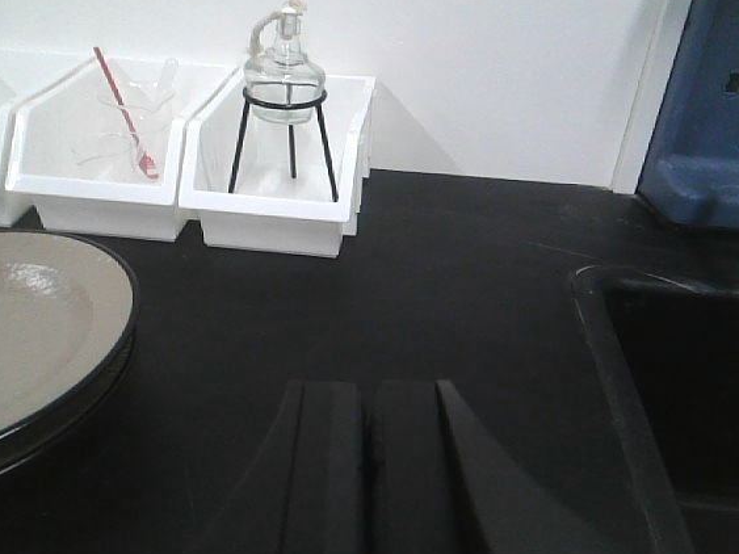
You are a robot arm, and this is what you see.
range to the recessed black sink = 659 mm.
the spot at (645, 485) → the spot at (142, 265) length = 440 mm.
the spot at (676, 254) camera range = 652 mm.
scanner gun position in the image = Scanner gun not found.
